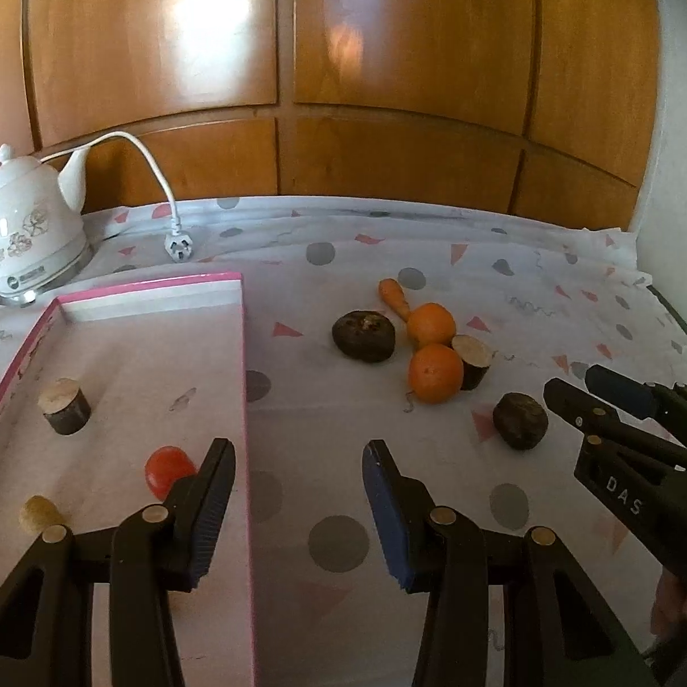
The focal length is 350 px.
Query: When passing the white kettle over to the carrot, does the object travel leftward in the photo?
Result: no
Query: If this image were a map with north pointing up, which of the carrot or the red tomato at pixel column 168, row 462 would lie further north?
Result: the carrot
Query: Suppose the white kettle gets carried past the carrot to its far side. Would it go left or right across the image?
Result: right
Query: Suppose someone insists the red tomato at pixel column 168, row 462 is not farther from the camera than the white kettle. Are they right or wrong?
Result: right
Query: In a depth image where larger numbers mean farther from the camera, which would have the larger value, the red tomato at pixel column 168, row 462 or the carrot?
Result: the carrot
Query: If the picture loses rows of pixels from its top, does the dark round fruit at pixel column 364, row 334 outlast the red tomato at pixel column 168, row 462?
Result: no
